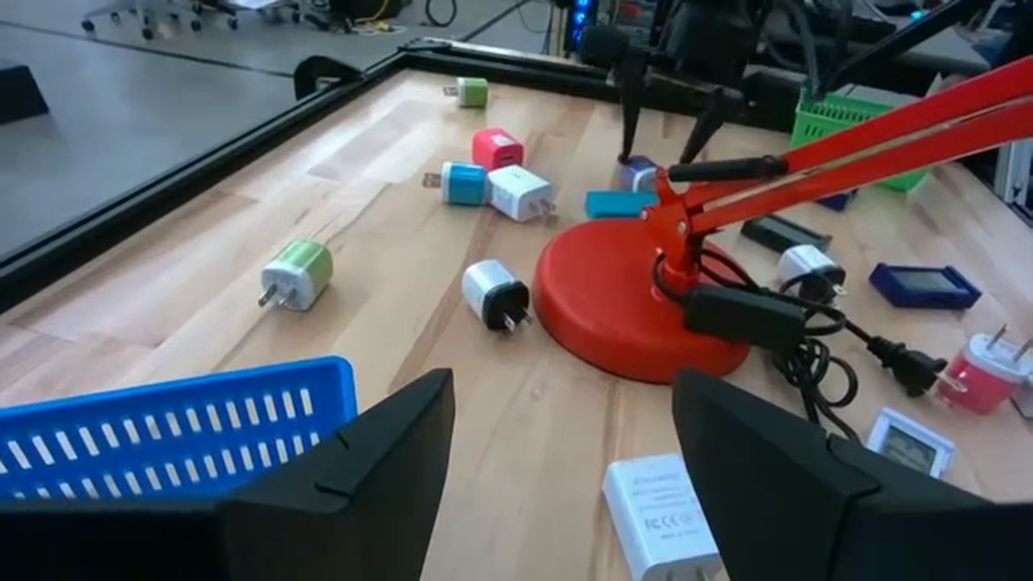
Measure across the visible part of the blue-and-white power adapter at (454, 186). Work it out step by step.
True size ≈ 3.3 cm
Edges: (453, 204), (457, 164)
Size in pixels = √((457 - 453)² + (204 - 164)²) = 40 px
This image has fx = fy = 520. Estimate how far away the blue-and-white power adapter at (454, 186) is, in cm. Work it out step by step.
Distance = focal length × true size / size in pixels = 520 × 3.3 / 40 = 42.9 cm
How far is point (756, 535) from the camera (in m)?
0.08
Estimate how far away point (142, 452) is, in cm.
20.4
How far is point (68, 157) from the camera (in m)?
2.12
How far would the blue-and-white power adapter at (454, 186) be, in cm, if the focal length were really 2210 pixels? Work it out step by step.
Distance = focal length × true size / size in pixels = 2210 × 3.3 / 40 = 182.3 cm
